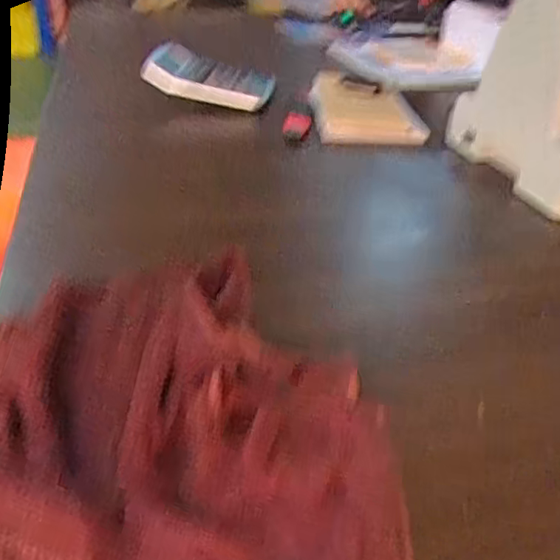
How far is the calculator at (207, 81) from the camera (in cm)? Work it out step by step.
Edge pixels: (144, 59), (267, 102)
Actual span ≈ 19.1 cm
Apparent span = sqrt((267 - 144)^2 + (102 - 59)^2) = 130 px
Focal length ≈ 580 px
Depth = focal length * actual span / apparent span = 580 * 19.1 / 130 = 85.2 cm
